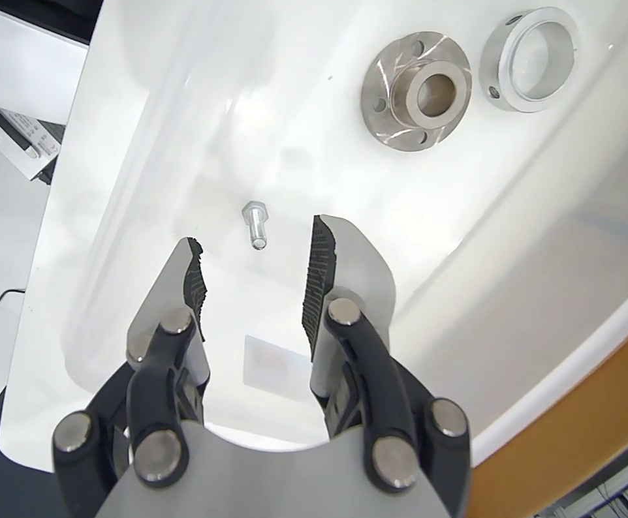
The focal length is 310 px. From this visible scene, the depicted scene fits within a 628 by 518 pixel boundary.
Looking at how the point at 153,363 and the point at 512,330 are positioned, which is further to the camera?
the point at 512,330

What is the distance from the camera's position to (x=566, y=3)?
0.156 metres

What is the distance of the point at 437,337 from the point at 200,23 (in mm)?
257

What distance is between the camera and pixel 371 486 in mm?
57

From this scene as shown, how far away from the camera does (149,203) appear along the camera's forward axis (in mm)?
167

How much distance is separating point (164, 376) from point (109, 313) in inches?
6.45

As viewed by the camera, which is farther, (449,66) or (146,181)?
(146,181)

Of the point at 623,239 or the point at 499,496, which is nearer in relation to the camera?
the point at 623,239

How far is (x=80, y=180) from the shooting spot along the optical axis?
0.153 metres

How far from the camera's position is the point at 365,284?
0.103 metres

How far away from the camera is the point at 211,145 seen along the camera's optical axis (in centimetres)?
15.8

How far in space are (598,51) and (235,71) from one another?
20.3 cm

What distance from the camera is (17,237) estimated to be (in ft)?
2.505

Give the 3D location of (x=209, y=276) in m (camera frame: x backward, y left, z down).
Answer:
(-0.198, 0.069, 0.011)

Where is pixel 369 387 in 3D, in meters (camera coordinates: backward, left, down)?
(-0.073, -0.012, 0.029)

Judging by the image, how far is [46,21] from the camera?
37.8 cm

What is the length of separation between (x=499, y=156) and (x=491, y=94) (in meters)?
0.039
